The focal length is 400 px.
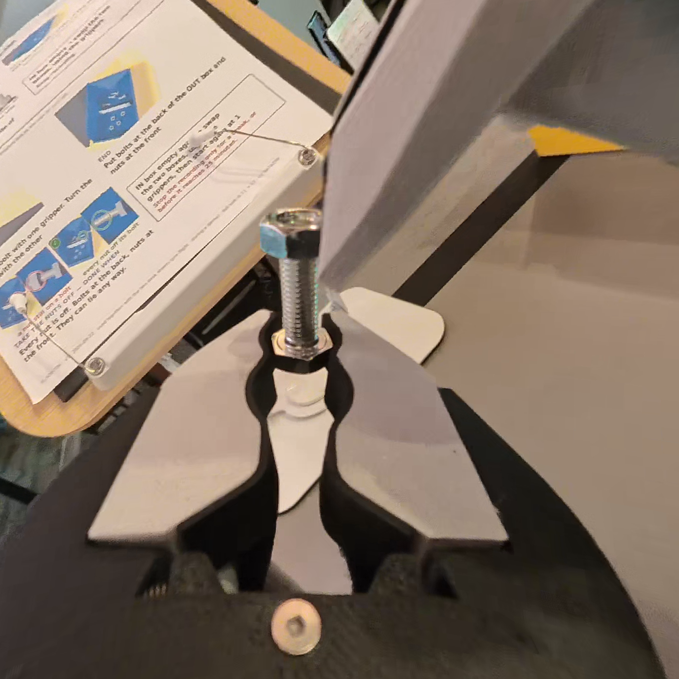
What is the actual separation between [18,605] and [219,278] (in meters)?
0.23

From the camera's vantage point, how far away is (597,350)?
268 millimetres

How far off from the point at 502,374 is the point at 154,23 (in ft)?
1.23

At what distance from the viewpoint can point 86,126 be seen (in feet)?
0.94

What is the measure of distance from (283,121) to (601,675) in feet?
1.02

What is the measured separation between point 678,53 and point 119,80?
35.6 centimetres

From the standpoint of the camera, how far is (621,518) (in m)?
0.21

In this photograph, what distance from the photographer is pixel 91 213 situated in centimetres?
27.3

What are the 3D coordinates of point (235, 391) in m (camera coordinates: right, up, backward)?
(-0.025, -0.012, -0.090)

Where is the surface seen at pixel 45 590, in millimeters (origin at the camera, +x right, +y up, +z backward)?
(-42, -36, -51)

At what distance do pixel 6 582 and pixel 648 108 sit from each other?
0.12m

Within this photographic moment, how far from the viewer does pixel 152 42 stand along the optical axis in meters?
0.30

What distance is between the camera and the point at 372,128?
0.06m

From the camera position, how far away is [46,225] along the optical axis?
271 mm

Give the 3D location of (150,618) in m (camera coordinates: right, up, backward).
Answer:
(-0.024, -0.035, -0.046)

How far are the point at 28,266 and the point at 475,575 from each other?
0.33 metres

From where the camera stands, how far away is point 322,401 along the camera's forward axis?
36.0 centimetres

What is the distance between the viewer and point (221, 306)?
2.04 meters
